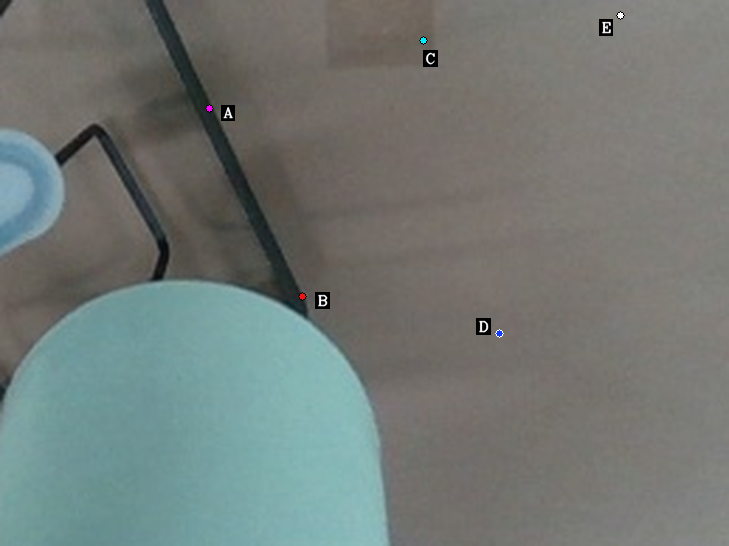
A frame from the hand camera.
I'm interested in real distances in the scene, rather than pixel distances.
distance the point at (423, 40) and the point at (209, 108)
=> about 6.4 cm
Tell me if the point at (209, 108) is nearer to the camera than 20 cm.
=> no
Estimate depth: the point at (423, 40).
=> about 31.4 cm
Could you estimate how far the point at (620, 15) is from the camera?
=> about 31.3 cm
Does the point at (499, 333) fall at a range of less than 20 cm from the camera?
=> no
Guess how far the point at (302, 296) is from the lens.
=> about 34.5 cm
